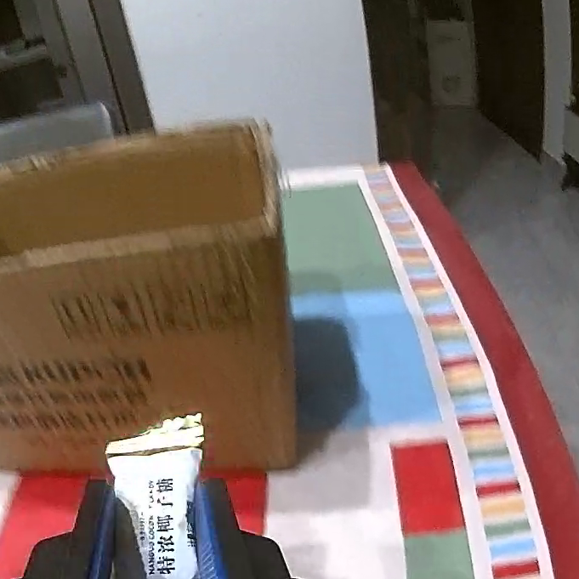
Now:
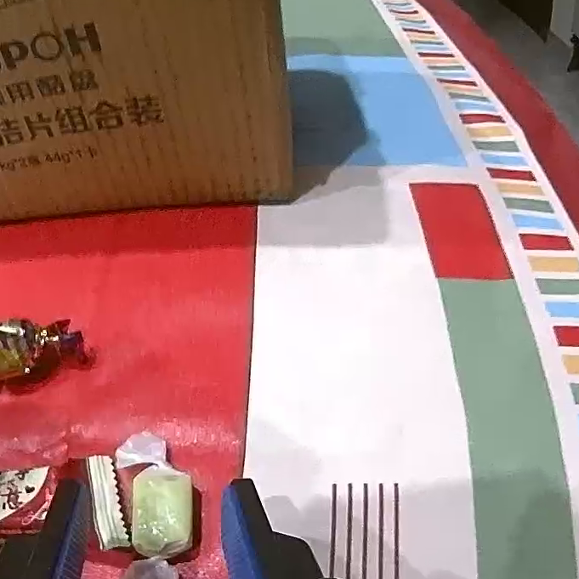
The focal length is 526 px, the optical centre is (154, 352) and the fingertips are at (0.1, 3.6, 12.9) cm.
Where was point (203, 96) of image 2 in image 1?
[229, 411]
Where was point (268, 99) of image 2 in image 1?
[278, 408]
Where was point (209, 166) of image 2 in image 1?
[231, 452]
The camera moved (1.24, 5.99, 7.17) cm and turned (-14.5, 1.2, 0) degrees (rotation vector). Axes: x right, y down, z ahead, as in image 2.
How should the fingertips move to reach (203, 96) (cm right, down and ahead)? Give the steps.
Match in image 1: (229, 411)
Lens distortion: too large to triangulate
Estimated depth ≈ 17.9 cm
Right of the camera ≈ 1.8 cm
Down from the camera ≈ -9.6 cm
Offset = (right, down, depth) - fingertips = (1.8, -9.6, 17.9) - (0.1, 3.6, 12.9) = (1.7, -13.2, 5.0) cm
Between the fingers? no
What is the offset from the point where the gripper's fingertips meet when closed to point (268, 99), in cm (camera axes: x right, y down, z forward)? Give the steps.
Match in image 1: (278, 408)
Lens distortion: too large to triangulate
Estimated depth ≈ 17.6 cm
Right of the camera ≈ 4.2 cm
Down from the camera ≈ -9.4 cm
Offset = (right, down, depth) - fingertips = (4.2, -9.4, 17.6) - (0.1, 3.6, 12.9) = (4.1, -13.0, 4.7) cm
Between the fingers? no
